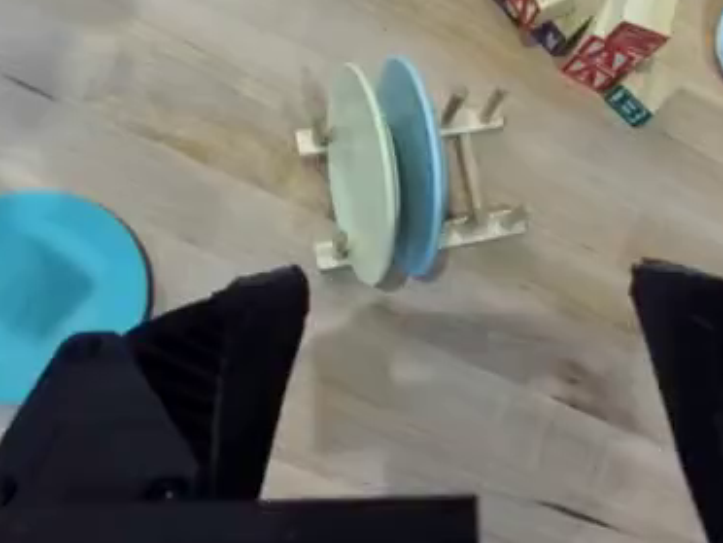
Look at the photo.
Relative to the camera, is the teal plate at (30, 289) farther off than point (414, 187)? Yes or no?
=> Yes.
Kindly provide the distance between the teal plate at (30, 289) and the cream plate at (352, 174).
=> 18.8 centimeters.
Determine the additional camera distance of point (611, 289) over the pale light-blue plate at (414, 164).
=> 9.6 centimeters.
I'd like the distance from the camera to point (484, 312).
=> 43.2 centimeters.
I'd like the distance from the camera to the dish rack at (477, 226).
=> 41.9 centimeters.
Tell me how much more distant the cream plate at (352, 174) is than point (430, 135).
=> 4.8 centimeters.
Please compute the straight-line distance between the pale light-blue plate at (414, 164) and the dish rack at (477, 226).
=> 9.2 centimeters.
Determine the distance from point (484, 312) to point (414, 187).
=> 12.0 centimeters.
